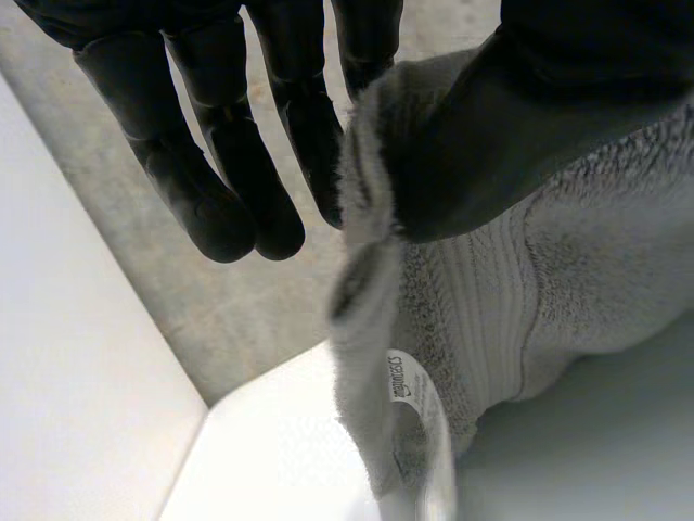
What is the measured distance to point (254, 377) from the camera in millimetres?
714

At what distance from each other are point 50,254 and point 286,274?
322 mm

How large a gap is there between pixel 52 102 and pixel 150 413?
1.579 ft

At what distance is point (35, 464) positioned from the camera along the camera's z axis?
0.353 metres

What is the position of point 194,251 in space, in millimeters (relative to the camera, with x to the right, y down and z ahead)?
(-245, -20, 679)

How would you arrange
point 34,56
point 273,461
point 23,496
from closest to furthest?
point 23,496, point 273,461, point 34,56

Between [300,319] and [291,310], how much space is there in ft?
0.072

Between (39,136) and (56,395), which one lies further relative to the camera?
(39,136)

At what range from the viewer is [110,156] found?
25.57 inches

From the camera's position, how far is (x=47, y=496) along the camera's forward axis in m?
0.347

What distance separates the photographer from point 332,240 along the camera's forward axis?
27.58 inches

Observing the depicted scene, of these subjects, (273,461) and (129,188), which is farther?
(129,188)

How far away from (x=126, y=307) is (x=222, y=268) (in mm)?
151

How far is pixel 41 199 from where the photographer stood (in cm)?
56.3

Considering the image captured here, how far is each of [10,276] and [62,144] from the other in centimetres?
29.3

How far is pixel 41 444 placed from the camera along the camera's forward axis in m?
0.369

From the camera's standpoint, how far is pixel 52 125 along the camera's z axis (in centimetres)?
63.6

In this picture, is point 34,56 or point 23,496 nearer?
point 23,496

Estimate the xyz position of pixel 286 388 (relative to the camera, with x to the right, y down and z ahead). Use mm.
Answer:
(-87, 177, 608)

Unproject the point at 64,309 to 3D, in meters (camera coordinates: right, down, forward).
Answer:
(-0.329, 0.053, 0.489)

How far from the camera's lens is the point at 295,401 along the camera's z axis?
557 millimetres

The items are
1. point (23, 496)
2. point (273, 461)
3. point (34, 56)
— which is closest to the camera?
point (23, 496)

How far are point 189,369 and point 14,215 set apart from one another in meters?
0.334
